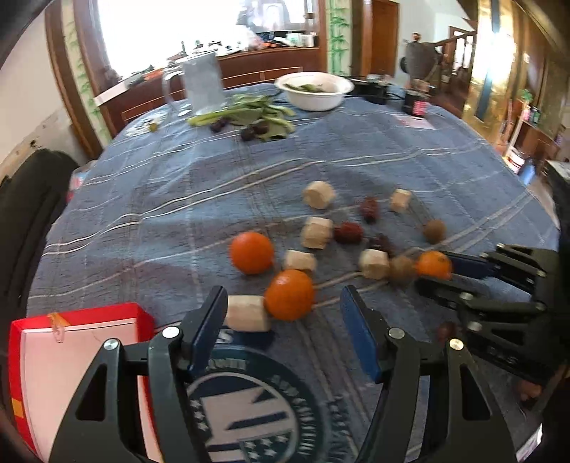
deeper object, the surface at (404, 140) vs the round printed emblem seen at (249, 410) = The surface at (404, 140)
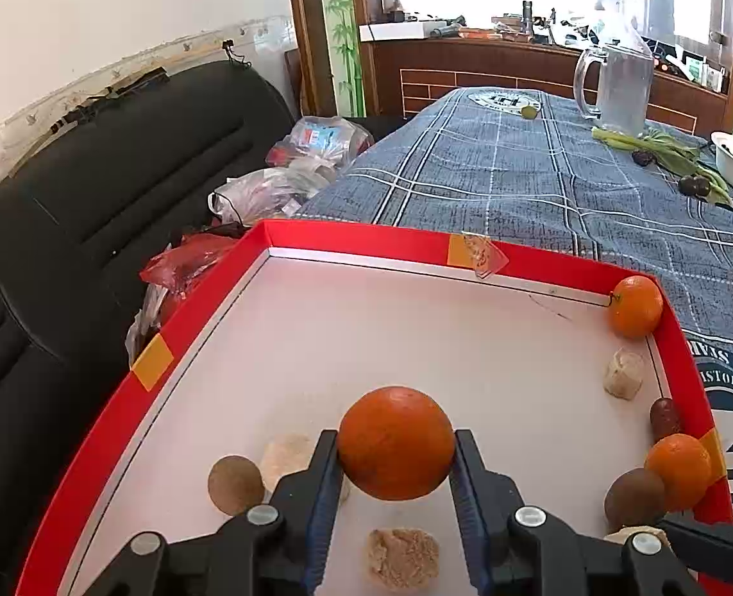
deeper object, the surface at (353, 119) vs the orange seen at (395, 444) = The surface at (353, 119)
